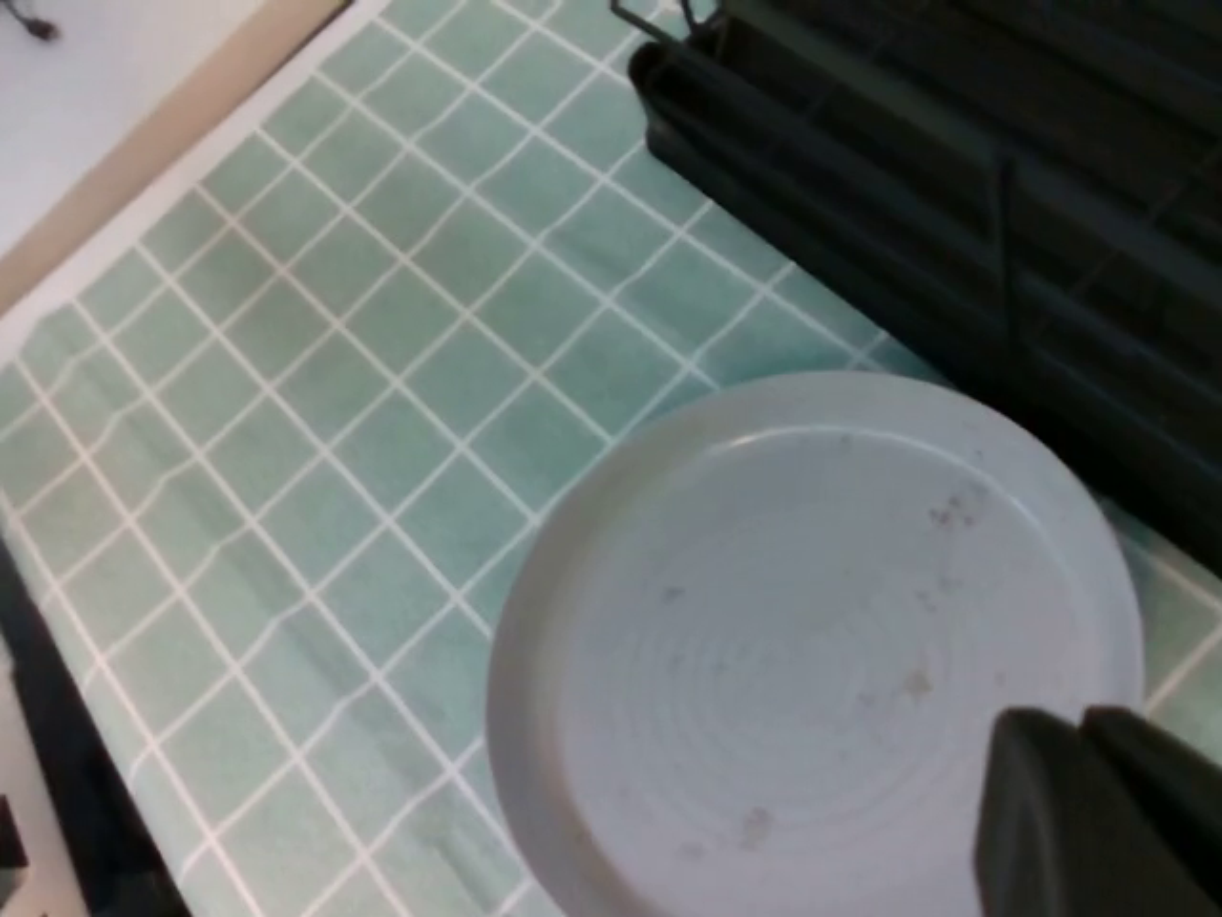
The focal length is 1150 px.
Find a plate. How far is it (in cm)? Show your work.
Position in the image: (770, 629)
Edges: (495, 644), (1140, 644)
Span in pixels = 1140 - 495 = 645 px
Actual span ≈ 19.0 cm
Depth = focal length * actual span / span in pixels = 1150 * 19.0 / 645 = 33.9 cm
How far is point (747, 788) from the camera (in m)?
0.345
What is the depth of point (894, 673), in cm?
34.4
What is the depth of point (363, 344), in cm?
46.8
